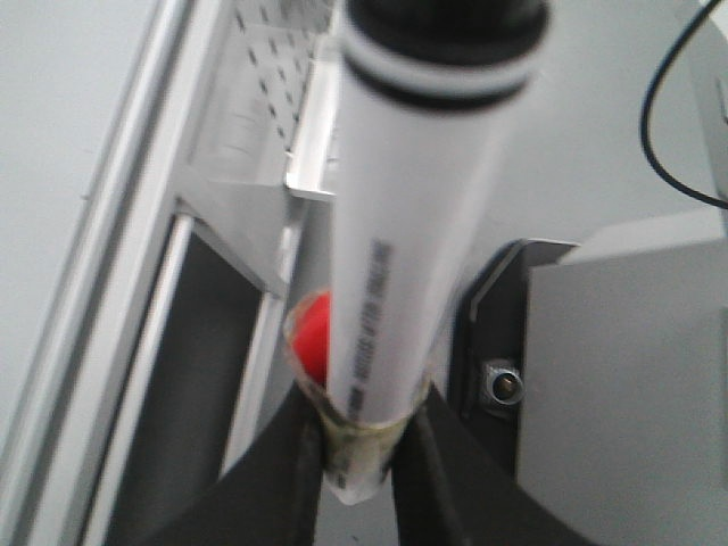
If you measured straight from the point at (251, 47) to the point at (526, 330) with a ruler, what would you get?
23.4 in.
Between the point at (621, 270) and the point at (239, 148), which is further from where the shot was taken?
The point at (621, 270).
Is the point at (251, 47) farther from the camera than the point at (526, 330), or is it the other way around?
The point at (526, 330).
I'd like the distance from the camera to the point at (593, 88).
45.9 in.
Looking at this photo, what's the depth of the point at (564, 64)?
46.6 in.
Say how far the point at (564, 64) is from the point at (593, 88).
3.1 in.
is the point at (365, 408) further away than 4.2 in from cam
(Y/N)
N.
